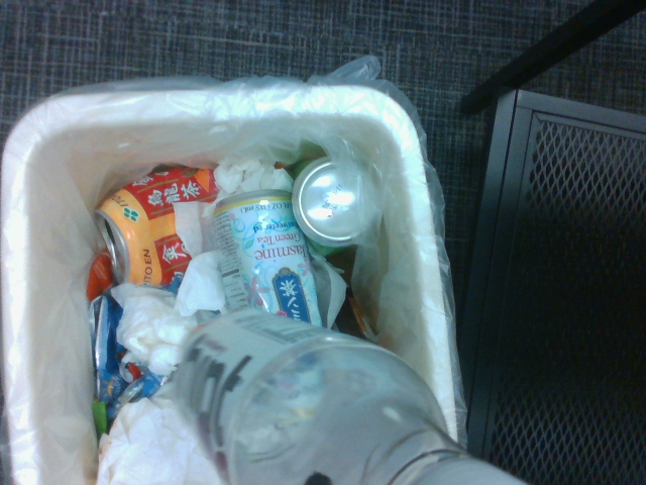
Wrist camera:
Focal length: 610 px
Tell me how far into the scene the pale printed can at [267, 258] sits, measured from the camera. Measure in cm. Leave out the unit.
39.6
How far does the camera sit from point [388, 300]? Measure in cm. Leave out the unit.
39.7
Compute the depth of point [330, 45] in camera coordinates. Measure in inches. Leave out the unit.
29.3
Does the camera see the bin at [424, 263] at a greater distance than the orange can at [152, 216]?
no
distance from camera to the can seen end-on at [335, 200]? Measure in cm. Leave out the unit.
38.1
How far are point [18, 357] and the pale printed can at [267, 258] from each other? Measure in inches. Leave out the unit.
6.0
